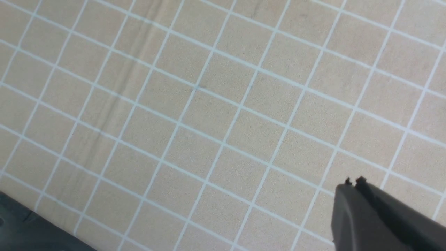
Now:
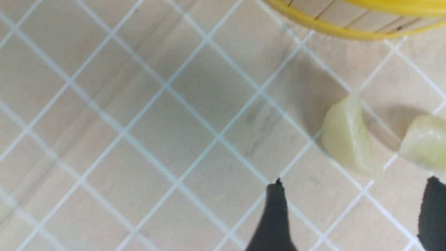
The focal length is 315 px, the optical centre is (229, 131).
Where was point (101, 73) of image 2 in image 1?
out of view
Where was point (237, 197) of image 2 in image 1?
[253, 44]
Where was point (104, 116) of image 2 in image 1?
[155, 23]
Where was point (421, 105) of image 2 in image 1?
out of view
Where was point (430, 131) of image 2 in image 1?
out of view
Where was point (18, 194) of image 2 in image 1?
[115, 87]
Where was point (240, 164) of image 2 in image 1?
[249, 23]
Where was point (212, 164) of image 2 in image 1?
[230, 29]
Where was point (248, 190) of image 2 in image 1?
[260, 38]
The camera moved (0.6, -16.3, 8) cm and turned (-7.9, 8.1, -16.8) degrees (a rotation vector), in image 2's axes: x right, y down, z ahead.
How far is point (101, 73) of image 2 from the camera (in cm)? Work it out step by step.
Same point in image 1: out of view, so can't triangulate
Depth by eye: about 20.7 cm
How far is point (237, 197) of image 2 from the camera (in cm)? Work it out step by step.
Same point in image 1: (253, 44)
Lens distortion: small
Corrected for the turn = (253, 44) rotated by (7.9, -8.1, 16.8) degrees = (241, 1)
Parallax in y = 1 - 197 = -196 px
Pixels from centre = 1 - 131 = -130 px
Depth = (focal length * move down - pixels from centre * move ahead) / parallax = (315 * (-16.3) - (-130) * 8) / (-196) = (-5134.5 - (-1040)) / (-196) = -4094.5 / (-196) = 20.9 cm
